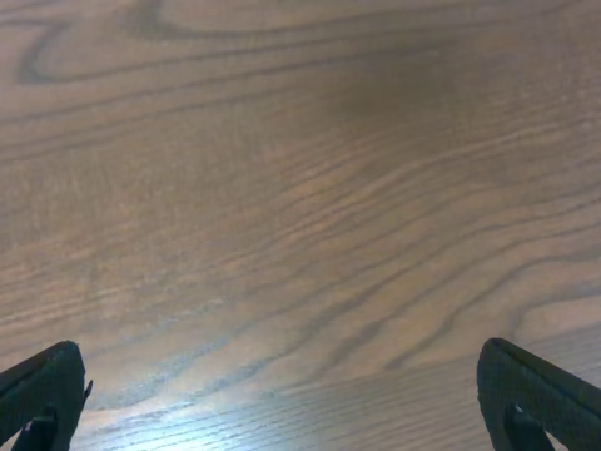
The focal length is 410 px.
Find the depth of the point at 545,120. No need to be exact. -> From where the picture was taken, the point at 545,120 is about 262 mm away.
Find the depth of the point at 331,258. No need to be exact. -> From where the picture was taken, the point at 331,258 is about 257 mm away.
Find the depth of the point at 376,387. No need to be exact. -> From where the picture was taken, the point at 376,387 is about 248 mm away.
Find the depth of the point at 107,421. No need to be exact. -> From where the picture was taken, the point at 107,421 is about 251 mm away.
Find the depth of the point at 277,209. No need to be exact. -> From where the picture was taken, the point at 277,209 is about 262 mm away.
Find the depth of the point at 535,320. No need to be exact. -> From where the picture was taken, the point at 535,320 is about 249 mm away.
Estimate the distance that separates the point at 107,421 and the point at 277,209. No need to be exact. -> The real-world distance between the point at 107,421 and the point at 277,209 is approximately 174 mm.
